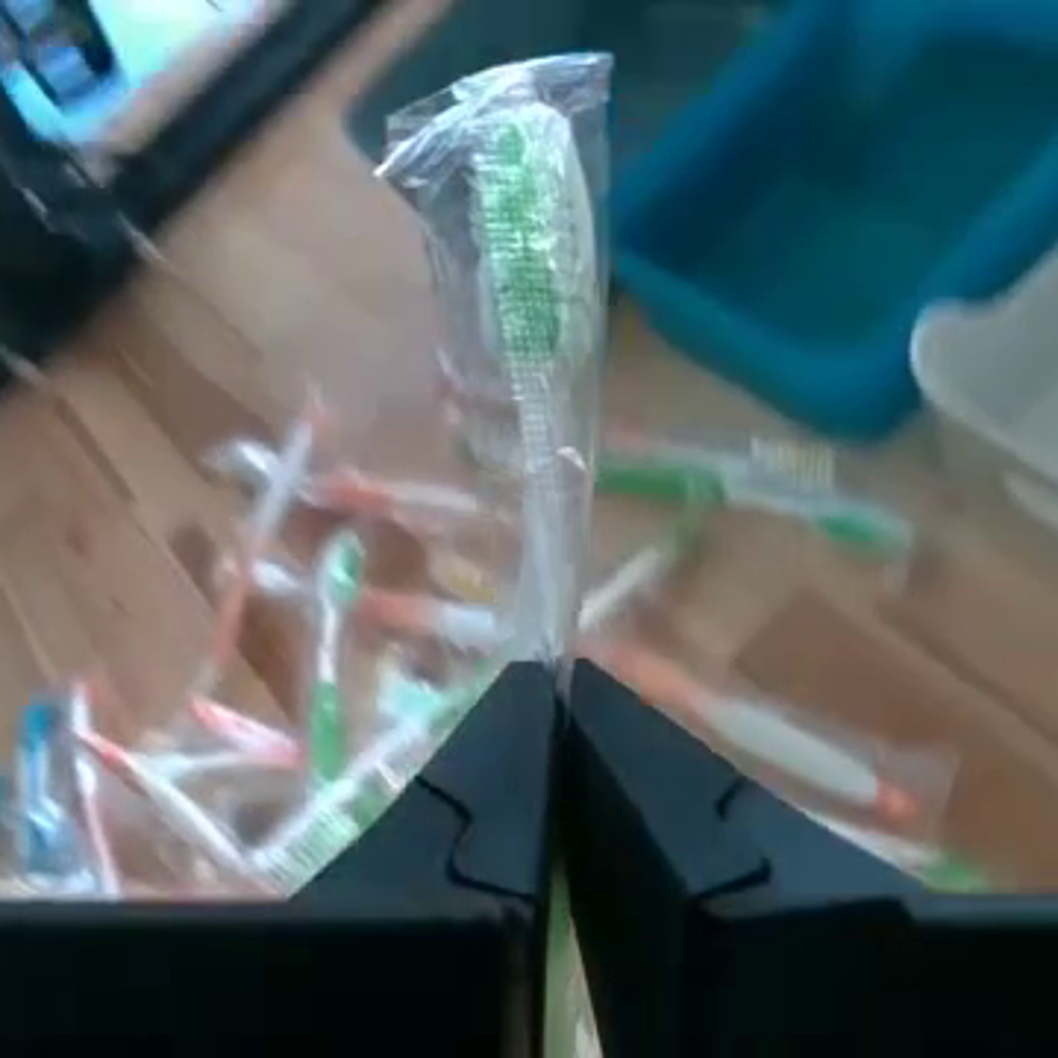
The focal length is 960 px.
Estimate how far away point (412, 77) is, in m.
0.437
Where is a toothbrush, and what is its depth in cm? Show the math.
Location: (756, 724)
Edge pixels: (594, 646), (917, 808)
Size in pixels = √((917 − 594)² + (808 − 646)²) = 361 px
Real size ≈ 11.1 cm
Distance from the camera = focal length × real size / size in pixels = 960 × 11.1 / 361 = 29.5 cm
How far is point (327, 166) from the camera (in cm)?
55.5
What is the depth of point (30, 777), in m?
0.419
